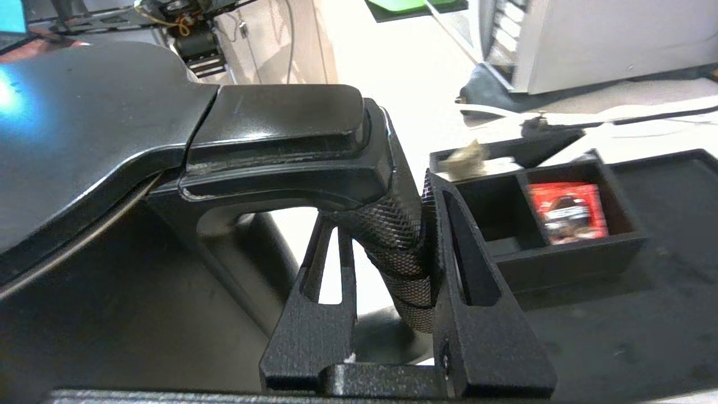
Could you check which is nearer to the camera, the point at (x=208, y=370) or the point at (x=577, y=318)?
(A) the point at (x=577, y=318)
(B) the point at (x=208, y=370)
(B) the point at (x=208, y=370)
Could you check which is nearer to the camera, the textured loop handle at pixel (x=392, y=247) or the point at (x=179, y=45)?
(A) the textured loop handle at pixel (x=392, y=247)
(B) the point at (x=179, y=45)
(A) the textured loop handle at pixel (x=392, y=247)
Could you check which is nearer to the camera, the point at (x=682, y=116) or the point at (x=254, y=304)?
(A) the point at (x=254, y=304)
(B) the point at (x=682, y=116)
(A) the point at (x=254, y=304)
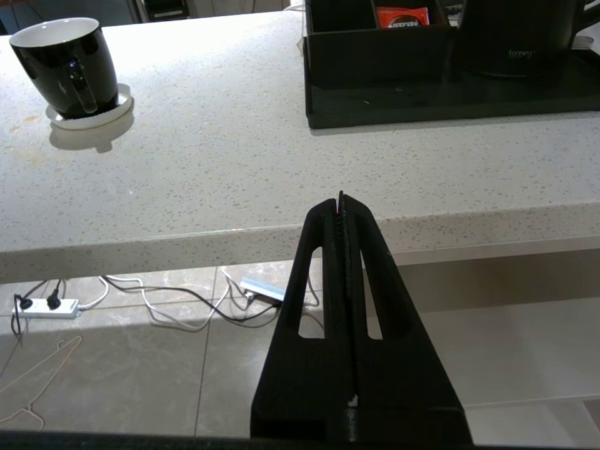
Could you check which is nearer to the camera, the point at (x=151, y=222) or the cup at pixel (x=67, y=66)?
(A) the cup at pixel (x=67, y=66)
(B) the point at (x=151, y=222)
(B) the point at (x=151, y=222)
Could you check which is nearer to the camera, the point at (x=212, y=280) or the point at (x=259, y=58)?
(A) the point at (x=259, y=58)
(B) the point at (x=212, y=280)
(A) the point at (x=259, y=58)
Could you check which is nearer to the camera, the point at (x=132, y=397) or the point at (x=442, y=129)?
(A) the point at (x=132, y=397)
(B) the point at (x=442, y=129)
(B) the point at (x=442, y=129)
